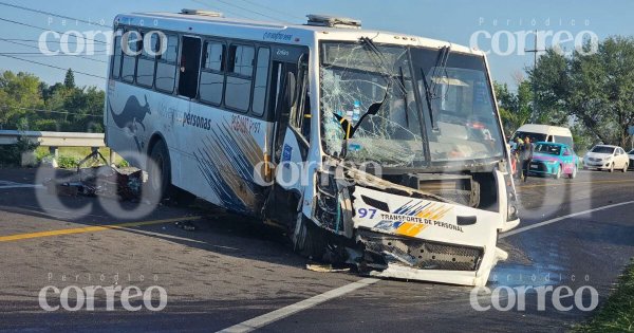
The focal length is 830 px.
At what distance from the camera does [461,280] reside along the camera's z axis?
32.3 ft

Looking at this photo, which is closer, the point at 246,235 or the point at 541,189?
the point at 246,235

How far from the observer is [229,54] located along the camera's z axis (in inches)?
506

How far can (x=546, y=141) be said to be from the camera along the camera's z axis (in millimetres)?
40406

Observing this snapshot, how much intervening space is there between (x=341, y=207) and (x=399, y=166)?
1173mm

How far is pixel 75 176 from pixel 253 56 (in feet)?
17.3

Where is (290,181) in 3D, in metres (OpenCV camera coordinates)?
(-0.35, 0.19, 10.82)

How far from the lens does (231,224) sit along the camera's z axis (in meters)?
13.6

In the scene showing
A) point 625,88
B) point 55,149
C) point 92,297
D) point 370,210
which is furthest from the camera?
point 625,88

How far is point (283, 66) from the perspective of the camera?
448 inches

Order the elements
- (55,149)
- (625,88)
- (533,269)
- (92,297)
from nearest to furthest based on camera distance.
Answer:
(92,297), (533,269), (55,149), (625,88)

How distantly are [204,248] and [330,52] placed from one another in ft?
10.1

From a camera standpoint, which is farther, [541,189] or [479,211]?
[541,189]

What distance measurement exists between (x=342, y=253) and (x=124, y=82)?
7.68 metres

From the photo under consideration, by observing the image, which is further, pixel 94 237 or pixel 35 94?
pixel 35 94

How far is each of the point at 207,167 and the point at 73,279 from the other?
4634 millimetres

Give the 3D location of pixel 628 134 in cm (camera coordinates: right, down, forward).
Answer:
(2449, -249, 6562)

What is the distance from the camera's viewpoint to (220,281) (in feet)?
30.0

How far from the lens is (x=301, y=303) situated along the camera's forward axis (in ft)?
27.2

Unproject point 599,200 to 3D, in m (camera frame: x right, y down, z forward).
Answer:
(8.16, 0.98, 24.06)

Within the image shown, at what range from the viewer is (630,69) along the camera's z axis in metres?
62.4

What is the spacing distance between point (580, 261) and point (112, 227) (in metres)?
6.92

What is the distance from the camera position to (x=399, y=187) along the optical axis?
9.89 metres
